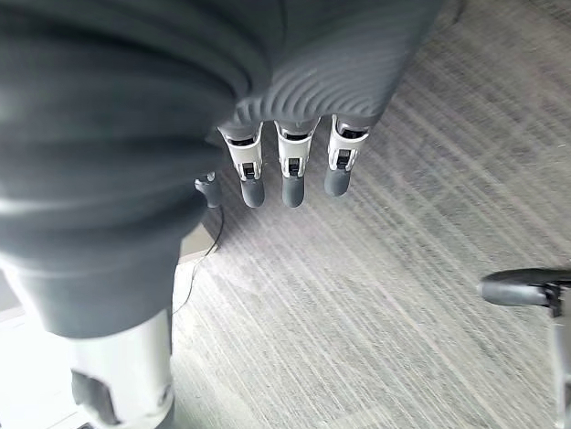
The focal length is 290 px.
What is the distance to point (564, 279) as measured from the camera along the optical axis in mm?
539

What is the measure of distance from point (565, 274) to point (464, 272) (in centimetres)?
16.2

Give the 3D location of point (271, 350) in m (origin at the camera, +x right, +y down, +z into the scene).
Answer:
(-0.053, 0.536, 1.106)

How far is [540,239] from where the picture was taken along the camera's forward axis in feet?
1.826

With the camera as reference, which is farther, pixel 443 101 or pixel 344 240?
pixel 344 240

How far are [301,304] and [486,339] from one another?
0.500 m

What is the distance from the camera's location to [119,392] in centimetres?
5.7

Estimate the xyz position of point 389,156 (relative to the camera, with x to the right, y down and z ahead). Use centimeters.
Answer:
(24.6, -13.5, 70.1)

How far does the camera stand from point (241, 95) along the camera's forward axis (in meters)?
0.071

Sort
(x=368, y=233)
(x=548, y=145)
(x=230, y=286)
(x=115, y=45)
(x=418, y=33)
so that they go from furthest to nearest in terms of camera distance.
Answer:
(x=230, y=286) > (x=368, y=233) > (x=548, y=145) > (x=418, y=33) > (x=115, y=45)

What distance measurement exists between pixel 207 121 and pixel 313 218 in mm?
809

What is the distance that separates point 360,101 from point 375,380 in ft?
3.031

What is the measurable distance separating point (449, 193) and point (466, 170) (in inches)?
2.17

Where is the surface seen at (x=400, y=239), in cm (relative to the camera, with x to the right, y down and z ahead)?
(28.3, 6.2, 71.9)

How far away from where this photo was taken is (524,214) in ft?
1.851

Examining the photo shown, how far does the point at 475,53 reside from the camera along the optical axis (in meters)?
0.570

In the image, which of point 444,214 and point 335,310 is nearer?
point 444,214

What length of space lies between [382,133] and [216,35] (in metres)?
0.710

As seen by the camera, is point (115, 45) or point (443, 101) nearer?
point (115, 45)

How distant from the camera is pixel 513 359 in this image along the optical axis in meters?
0.612

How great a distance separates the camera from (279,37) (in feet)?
0.210

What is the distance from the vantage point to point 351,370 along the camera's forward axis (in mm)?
875

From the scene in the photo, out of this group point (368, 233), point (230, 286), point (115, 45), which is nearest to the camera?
point (115, 45)
